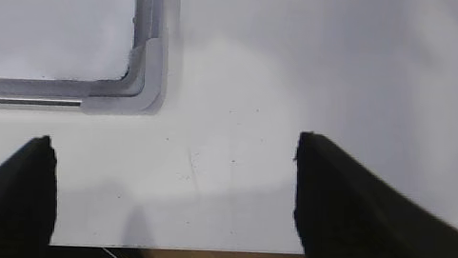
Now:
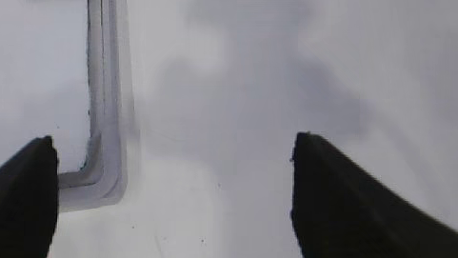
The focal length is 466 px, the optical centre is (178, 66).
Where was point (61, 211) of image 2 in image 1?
[101, 115]
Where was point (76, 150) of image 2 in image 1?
[118, 59]
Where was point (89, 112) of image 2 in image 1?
[134, 20]
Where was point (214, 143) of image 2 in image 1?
[258, 68]
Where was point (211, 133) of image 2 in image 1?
[256, 58]
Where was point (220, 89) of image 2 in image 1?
[272, 10]
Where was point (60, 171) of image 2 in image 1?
[102, 77]
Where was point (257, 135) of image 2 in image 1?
[303, 66]
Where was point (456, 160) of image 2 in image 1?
out of view
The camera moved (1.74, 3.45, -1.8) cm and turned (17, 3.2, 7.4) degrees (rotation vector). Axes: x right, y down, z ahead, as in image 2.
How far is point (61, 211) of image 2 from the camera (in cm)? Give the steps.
Same point in image 1: (101, 115)
Lens distortion: small
Without the rotation = (101, 115) rotated by (-17, -3.2, -7.4) degrees = (83, 278)
Disparity in y = 278 − 211 = 67 px
Pixels from centre = 278 − 66 = 212 px
Depth = (focal length × move down − pixels from centre × move ahead) / disparity = (466 × 3.45 − 212 × (-1.8)) / 67 = (1607.7 − (-381.6)) / 67 = 1989.3 / 67 = 29.7 cm
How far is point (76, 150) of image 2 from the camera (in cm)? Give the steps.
Same point in image 1: (118, 59)
Lens distortion: small
Without the rotation = (118, 59) rotated by (-17, -3.2, -7.4) degrees = (97, 211)
Disparity in y = 211 − 150 = 61 px
Pixels from centre = 211 − 66 = 145 px
Depth = (focal length × move down − pixels from centre × move ahead) / disparity = (466 × 3.45 − 145 × (-1.8)) / 61 = (1607.7 − (-261)) / 61 = 1868.7 / 61 = 30.6 cm
